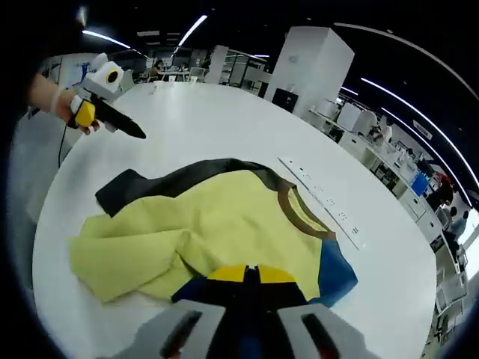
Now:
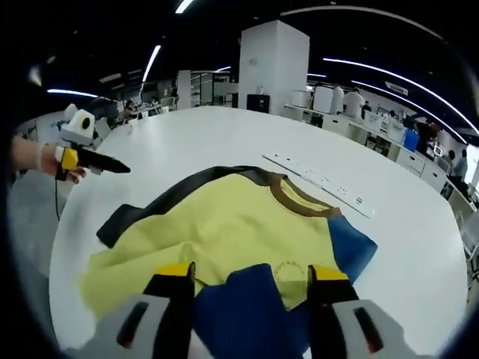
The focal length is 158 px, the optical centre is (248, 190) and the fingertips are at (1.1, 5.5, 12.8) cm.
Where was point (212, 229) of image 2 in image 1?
[214, 222]
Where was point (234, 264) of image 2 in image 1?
[227, 262]
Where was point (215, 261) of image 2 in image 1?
[210, 255]
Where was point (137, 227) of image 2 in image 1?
[142, 203]
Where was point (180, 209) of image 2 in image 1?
[189, 196]
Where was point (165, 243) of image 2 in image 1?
[166, 226]
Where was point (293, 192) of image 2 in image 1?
[298, 204]
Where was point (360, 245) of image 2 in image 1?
[343, 275]
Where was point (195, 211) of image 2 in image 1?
[203, 200]
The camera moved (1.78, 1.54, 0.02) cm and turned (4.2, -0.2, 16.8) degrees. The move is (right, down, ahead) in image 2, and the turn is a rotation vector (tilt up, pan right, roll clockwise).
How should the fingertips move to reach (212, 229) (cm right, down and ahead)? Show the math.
Same point in image 1: (214, 222)
Lens distortion: small
Corrected for the turn = (214, 222) rotated by (-4.2, 0.2, -16.8) degrees = (227, 243)
Disparity in x = 227 - 212 = 15 px
Pixels from centre = 227 - 248 = -21 px
Depth = (focal length × move right - pixels from centre × move ahead) / disparity = (158 × 1.78 - (-21) × 0.02) / 15 = (281.24 - (-0.42)) / 15 = 281.66 / 15 = 18.8 cm
Right of the camera ≈ -4.5 cm
Down from the camera ≈ 4.8 cm
From the fingertips = (right, down, depth) - fingertips = (-4.5, 4.8, 18.8) - (1.1, 5.5, 12.8) = (-5.6, -0.7, 6.0) cm
Would the fingertips close on that exact spot? no
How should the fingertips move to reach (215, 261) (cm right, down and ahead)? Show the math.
Same point in image 1: (210, 255)
Lens distortion: too large to triangulate
Estimated depth ≈ 14.2 cm
Right of the camera ≈ -3.2 cm
Down from the camera ≈ 7.0 cm
From the fingertips = (right, down, depth) - fingertips = (-3.2, 7.0, 14.2) - (1.1, 5.5, 12.8) = (-4.3, 1.5, 1.4) cm
Would the fingertips close on that exact spot? maybe
